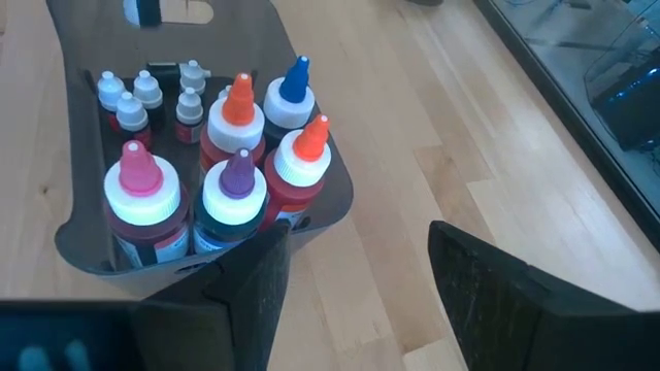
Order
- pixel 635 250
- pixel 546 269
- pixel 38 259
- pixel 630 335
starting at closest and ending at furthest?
1. pixel 630 335
2. pixel 38 259
3. pixel 546 269
4. pixel 635 250

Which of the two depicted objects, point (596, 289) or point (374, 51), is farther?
point (374, 51)

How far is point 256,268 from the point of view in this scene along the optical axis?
7.4cm

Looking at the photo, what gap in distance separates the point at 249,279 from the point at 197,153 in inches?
8.50

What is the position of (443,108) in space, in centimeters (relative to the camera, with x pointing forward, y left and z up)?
(40.6, -13.7, 9.3)

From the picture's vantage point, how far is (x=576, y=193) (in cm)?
40.7

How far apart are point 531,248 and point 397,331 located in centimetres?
17.8

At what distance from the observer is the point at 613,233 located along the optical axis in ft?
1.27

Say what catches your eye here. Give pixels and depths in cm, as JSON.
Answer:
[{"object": "taller bottles", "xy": [237, 123], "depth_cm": 15.4}]

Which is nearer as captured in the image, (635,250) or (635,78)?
(635,250)

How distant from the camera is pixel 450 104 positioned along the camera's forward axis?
1.362 feet

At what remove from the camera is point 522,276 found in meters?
0.07

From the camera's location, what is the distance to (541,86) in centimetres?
51.5

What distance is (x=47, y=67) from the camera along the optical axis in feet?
0.85

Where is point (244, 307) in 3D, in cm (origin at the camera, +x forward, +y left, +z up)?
(6.7, 1.7, -2.4)

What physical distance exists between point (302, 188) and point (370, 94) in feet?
0.81

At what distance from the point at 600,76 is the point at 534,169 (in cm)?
201.7

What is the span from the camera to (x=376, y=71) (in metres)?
0.40
